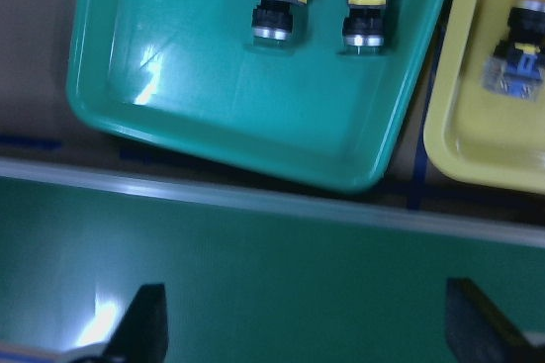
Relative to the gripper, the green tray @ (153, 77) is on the left.
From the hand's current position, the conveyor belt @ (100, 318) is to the left.
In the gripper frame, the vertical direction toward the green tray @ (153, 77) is up.
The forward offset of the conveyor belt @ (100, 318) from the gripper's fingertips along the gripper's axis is 18.0 centimeters.
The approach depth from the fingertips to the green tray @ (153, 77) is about 21.8 centimeters.
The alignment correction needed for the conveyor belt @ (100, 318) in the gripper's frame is 14.2 centimeters left and 11.1 centimeters down.
